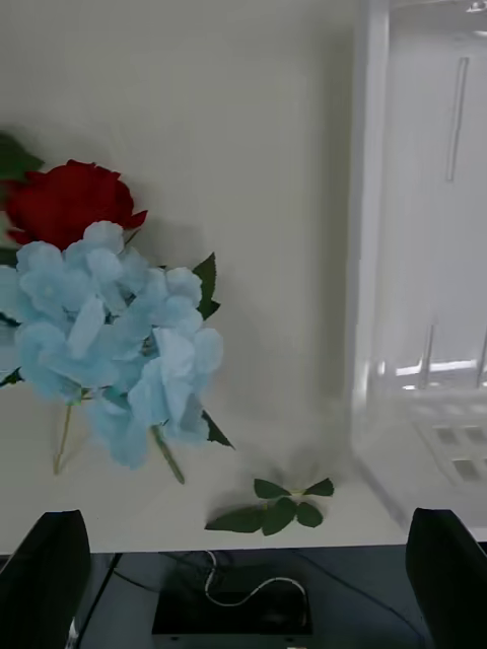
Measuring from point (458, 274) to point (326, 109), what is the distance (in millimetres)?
161

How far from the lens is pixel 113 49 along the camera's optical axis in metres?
0.266

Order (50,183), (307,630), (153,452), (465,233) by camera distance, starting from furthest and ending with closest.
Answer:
(307,630)
(153,452)
(465,233)
(50,183)

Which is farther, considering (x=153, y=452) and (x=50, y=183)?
(x=153, y=452)

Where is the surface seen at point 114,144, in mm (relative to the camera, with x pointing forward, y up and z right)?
(289, 133, -91)

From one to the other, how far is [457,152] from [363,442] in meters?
0.234

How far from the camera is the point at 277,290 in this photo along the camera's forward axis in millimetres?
331

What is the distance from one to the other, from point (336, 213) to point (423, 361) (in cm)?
14.8

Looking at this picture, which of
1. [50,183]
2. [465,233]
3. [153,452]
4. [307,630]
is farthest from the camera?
[307,630]

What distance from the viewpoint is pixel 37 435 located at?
0.394 m

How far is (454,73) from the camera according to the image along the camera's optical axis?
26.0 centimetres

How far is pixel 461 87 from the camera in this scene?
263 millimetres

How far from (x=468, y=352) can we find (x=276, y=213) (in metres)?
0.200

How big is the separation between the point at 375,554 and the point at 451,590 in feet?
5.626

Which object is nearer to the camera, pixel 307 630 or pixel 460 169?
pixel 460 169

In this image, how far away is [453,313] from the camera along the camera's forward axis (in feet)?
1.059

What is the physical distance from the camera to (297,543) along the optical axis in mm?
445

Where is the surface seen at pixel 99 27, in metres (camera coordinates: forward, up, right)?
(0.262, 0.198, -0.092)

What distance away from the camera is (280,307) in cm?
33.6

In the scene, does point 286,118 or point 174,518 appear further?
point 174,518

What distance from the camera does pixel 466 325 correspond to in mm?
326

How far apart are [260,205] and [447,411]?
24.6 centimetres

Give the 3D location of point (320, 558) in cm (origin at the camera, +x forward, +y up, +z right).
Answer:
(151.6, -89.2, 31.4)
